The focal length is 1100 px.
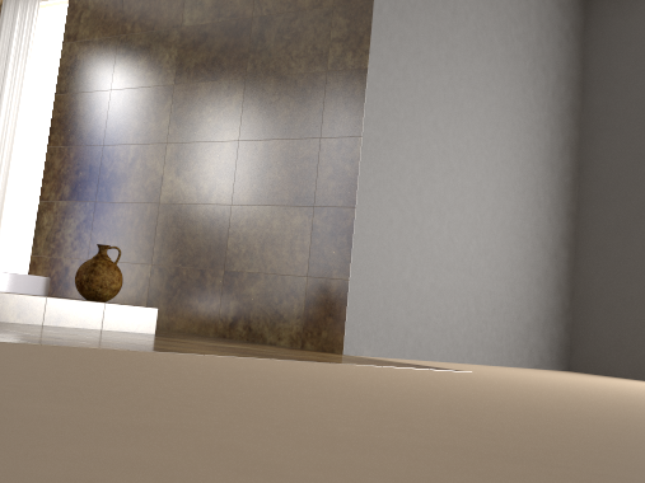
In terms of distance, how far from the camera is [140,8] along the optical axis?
22.2ft

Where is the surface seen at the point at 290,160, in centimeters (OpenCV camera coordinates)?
(-17, -43, 582)

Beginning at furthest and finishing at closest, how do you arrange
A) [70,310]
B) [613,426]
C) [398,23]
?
1. [398,23]
2. [70,310]
3. [613,426]

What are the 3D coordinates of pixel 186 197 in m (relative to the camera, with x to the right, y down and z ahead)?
(-0.78, -0.25, 6.29)

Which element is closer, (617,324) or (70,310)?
(70,310)

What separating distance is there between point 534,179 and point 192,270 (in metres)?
2.22

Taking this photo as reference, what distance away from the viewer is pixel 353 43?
564 cm

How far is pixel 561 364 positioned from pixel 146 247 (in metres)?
2.71

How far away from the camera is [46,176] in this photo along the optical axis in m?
7.16

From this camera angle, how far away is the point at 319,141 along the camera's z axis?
571 centimetres

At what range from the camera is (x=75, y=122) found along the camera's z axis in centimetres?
703

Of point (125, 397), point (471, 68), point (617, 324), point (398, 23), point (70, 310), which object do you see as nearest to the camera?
point (125, 397)

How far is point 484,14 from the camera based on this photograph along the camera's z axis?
6415 millimetres

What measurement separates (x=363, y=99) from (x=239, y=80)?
2.96ft

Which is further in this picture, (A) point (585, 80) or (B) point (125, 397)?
(A) point (585, 80)

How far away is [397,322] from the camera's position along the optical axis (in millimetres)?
5810

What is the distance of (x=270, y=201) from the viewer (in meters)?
5.88

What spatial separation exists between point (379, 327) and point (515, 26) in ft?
7.23

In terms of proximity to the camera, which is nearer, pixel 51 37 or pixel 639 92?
pixel 639 92

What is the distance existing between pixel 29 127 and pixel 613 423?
6251 millimetres

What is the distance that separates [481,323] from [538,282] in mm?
691

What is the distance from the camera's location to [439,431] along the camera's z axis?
1897mm

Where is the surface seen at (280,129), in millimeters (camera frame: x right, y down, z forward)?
(-225, -606, 5891)
